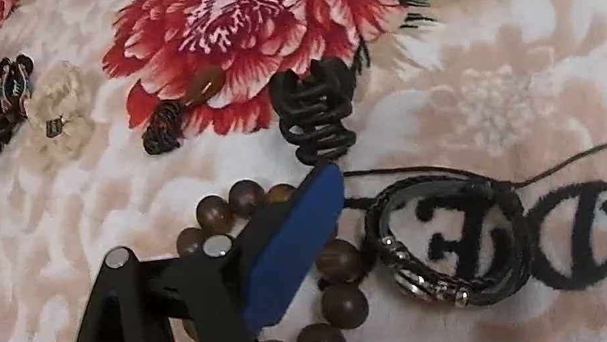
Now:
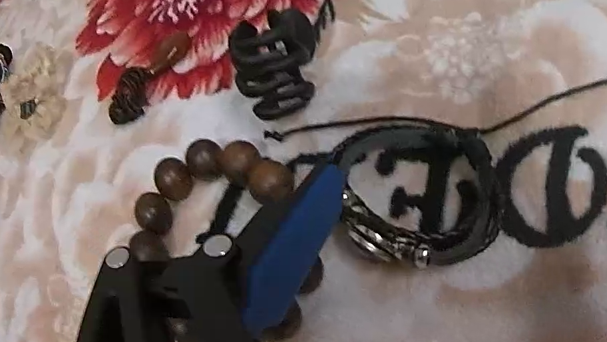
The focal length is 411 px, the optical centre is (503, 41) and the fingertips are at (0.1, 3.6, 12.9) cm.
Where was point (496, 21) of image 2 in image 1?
[526, 76]
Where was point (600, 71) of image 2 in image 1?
out of view
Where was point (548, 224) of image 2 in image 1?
[573, 269]
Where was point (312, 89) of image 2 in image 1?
[353, 137]
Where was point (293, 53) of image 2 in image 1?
[338, 106]
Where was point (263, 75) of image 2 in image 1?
[306, 124]
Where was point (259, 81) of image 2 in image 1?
[303, 129]
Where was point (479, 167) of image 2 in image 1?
[513, 217]
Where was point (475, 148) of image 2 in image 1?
[509, 200]
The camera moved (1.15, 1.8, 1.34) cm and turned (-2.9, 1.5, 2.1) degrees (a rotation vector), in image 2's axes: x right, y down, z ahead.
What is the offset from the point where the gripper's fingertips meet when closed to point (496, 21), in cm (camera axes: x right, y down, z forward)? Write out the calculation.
In image 1: (526, 76)
Lens distortion: small
Corrected for the turn = (526, 76) rotated by (2.9, -1.5, -2.1) degrees = (516, 54)
Parallax in y = 54 - 21 = 33 px
Pixels from centre = 54 - 41 = 13 px
Depth = (focal length · move down - pixels from centre · move ahead) / parallax = (411 · 1.8 - 13 · 1.34) / 33 = (739.8 - 17.42) / 33 = 722.38 / 33 = 21.9 cm
Right of the camera = (x - centre x) · depth / focal length = (496 - 503) · 21.9 / 411 = -0.4 cm
Down from the camera = (y - centre y) · depth / focal length = (21 - 41) · 21.9 / 411 = -1.1 cm
From the fingertips = (right, down, depth) - fingertips = (-0.4, -1.1, 21.9) - (0.1, 3.6, 12.9) = (-0.5, -4.7, 9.0) cm
Between the fingers? no
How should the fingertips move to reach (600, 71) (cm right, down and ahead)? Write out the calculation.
In image 1: out of view, so can't triangulate
Depth ≈ 19.2 cm
Right of the camera = (x - centre x) · depth / focal length = (600 - 503) · 19.2 / 411 = 4.5 cm
Down from the camera = (y - centre y) · depth / focal length = (71 - 41) · 19.2 / 411 = 1.4 cm
From the fingertips = (right, down, depth) - fingertips = (4.5, 1.4, 19.2) - (0.1, 3.6, 12.9) = (4.4, -2.2, 6.3) cm
Between the fingers? no
